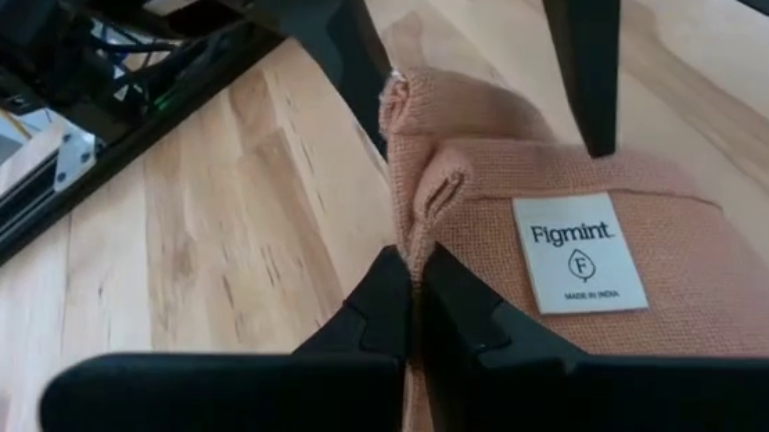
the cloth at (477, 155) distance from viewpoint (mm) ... 116
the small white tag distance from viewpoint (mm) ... 105
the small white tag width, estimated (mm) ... 24
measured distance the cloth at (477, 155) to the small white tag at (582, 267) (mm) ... 37
